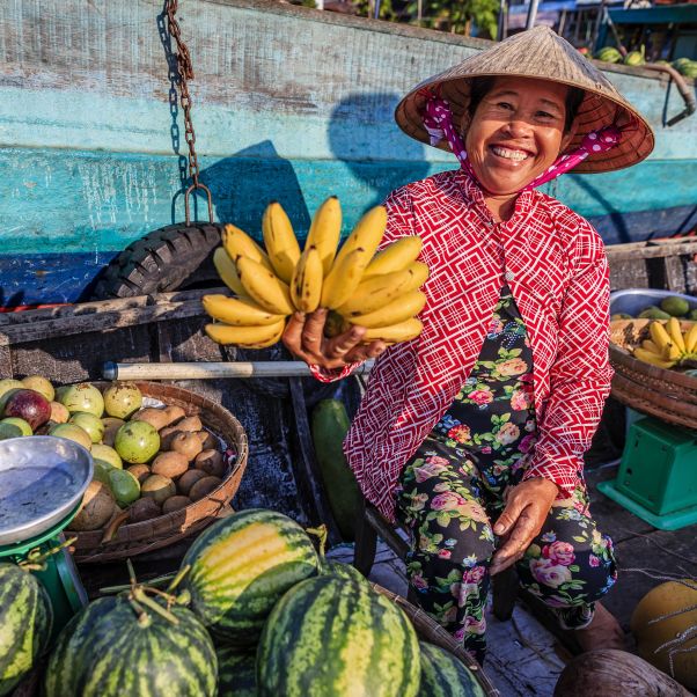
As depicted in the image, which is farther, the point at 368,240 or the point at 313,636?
the point at 368,240

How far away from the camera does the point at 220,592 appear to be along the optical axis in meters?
1.18

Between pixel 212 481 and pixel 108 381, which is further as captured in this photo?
pixel 108 381

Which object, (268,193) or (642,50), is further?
(642,50)

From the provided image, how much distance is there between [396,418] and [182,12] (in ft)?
7.69

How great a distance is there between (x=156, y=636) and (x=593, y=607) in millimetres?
1669

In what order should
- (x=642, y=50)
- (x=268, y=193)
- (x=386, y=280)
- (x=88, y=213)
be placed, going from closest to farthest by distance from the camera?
(x=386, y=280)
(x=88, y=213)
(x=268, y=193)
(x=642, y=50)

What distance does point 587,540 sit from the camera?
6.30 feet

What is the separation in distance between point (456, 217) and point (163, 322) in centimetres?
171

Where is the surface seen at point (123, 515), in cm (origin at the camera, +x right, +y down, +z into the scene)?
(-63, 47, 169)

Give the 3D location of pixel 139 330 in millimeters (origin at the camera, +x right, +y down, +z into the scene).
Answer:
(-1072, -92, 3086)

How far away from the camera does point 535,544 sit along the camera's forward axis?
1.96m

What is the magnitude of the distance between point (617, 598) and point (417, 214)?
76.1 inches

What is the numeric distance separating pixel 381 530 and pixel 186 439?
883 millimetres

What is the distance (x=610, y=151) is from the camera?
2354 mm

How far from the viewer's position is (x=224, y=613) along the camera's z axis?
118 centimetres

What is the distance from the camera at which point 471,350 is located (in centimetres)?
202

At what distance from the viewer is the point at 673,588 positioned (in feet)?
7.45

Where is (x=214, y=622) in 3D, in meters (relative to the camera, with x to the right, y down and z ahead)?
(-0.26, 0.54, 1.18)

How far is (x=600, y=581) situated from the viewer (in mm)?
1933

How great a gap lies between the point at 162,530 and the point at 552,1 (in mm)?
13027

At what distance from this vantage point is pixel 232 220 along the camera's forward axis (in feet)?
11.9

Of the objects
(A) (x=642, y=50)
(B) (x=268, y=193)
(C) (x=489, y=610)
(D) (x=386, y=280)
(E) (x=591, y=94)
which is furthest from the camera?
(A) (x=642, y=50)
